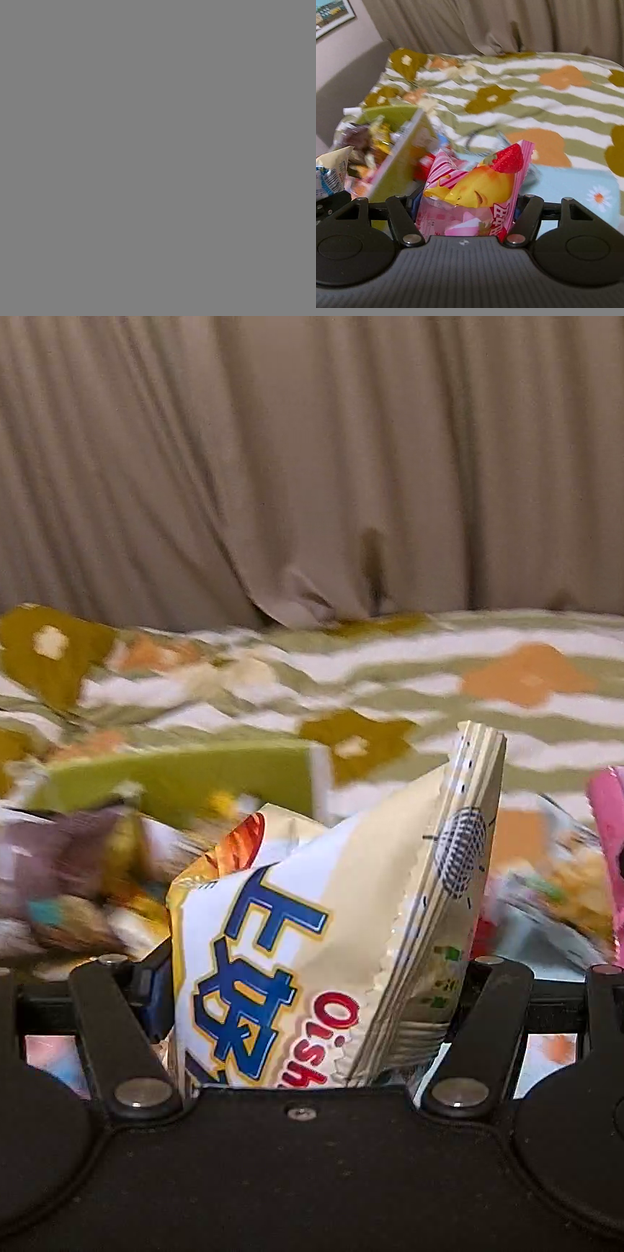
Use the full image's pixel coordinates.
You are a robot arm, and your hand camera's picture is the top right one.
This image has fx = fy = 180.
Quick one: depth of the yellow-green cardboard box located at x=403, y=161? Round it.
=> Approx. 13 inches
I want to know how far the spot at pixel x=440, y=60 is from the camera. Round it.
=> Approx. 46 inches
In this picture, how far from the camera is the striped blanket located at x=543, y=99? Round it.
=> Approx. 28 inches
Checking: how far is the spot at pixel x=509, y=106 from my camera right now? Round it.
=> Approx. 29 inches
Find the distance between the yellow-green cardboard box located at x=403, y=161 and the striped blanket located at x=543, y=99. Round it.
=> Approx. 25 inches
